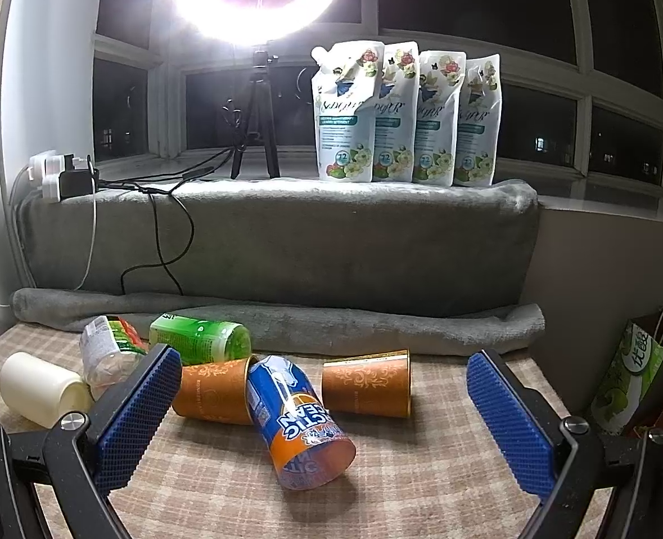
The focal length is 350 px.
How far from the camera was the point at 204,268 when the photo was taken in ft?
1.446

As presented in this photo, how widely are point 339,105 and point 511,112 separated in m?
0.938

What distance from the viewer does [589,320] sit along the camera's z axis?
0.468m

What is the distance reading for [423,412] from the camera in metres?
0.334

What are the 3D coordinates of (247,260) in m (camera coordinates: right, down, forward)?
(-0.108, -0.012, 0.436)

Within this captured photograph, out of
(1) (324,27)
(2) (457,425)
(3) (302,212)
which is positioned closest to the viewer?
(2) (457,425)

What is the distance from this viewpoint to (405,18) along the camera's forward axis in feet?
3.093

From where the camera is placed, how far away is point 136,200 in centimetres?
41.1

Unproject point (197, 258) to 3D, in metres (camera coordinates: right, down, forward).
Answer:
(-0.178, -0.013, 0.436)

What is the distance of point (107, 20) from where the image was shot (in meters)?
0.627

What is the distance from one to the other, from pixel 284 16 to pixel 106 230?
409 millimetres

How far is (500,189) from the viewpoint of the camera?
1.389 ft

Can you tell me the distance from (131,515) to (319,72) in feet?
2.035

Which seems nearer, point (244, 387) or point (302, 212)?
point (244, 387)

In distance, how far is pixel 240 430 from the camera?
309mm

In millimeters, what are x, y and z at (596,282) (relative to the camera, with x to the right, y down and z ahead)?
(429, 27, 442)

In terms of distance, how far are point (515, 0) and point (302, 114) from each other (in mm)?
977

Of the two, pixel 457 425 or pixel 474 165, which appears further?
pixel 474 165

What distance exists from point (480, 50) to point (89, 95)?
1225mm

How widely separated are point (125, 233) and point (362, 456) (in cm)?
41.1

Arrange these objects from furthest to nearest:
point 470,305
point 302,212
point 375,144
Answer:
point 375,144 > point 470,305 > point 302,212

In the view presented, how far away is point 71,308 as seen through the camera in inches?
16.51

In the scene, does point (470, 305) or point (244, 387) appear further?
point (470, 305)
